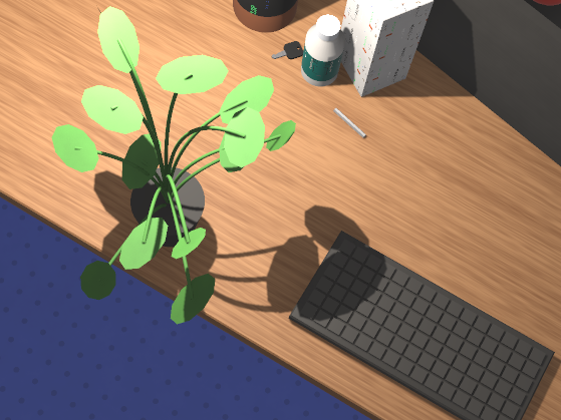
Prompt: Could you estimate how far the keyboard at 423,337 is from the camera? Answer in a sentence.
Response: The keyboard at 423,337 sits about 1.26 metres away.

Prompt: Find out if the box at 382,28 is farther than 0.7 metres from the camera
(Y/N)
Response: Y

Prompt: What's the length of the vector from the keyboard at 423,337 to the box at 382,28? Tell me briefly.
Response: Estimated: 0.37 metres.

Prompt: For this image, determine the depth of the spot at 6,215. Tell me briefly.
Response: About 1.99 metres.

Prompt: Quick one: depth of the bottle at 323,51? Answer in a sentence.
Response: Its depth is about 1.31 metres.

